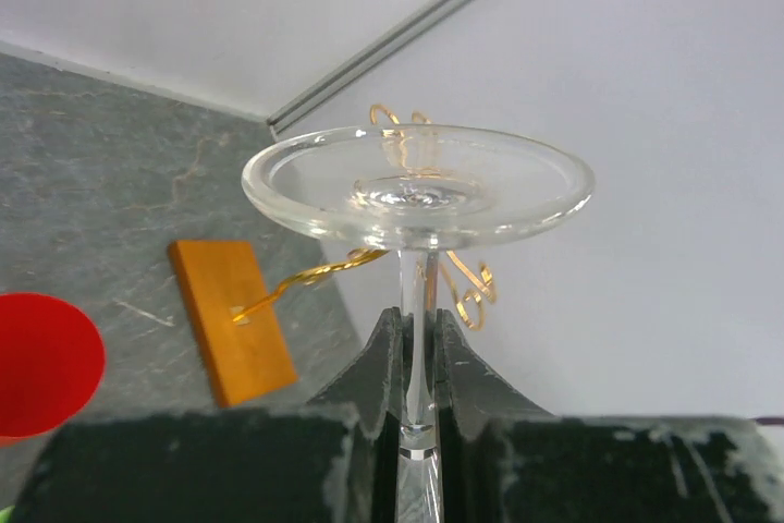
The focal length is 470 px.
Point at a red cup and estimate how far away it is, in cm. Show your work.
Position in the image: (32, 338)
Endpoints: (34, 293), (34, 435)
Apparent size = 435 - 293 = 142 px
Real size ≈ 8.5 cm
Depth = focal length * real size / apparent size = 470 * 8.5 / 142 = 28.1 cm
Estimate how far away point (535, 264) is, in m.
0.77
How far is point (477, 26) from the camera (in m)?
0.77
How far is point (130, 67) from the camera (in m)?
0.63
